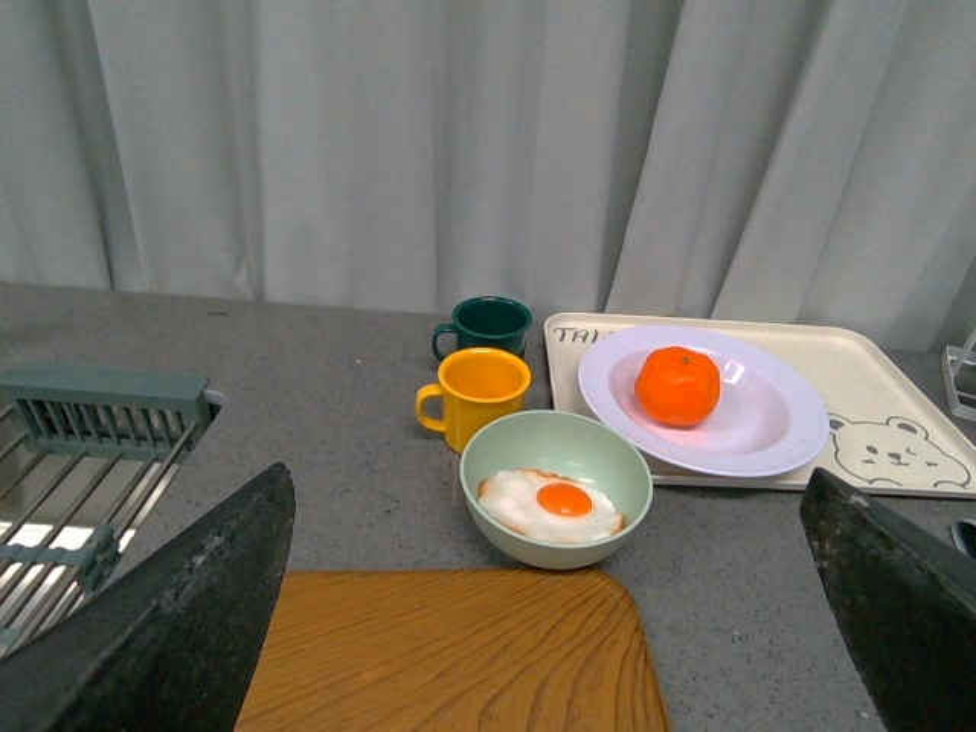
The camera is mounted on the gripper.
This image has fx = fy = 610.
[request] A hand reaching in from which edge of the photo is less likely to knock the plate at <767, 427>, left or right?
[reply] left
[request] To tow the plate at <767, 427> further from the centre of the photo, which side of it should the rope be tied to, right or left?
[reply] right
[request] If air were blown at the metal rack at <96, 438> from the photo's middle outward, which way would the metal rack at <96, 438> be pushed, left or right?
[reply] left
